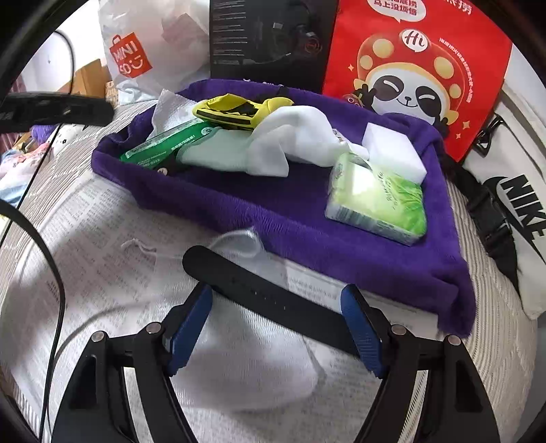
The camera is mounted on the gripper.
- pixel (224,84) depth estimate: 238 millimetres
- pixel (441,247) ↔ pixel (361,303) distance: 84 millimetres
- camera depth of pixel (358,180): 134 millimetres
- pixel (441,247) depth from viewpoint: 115 millimetres
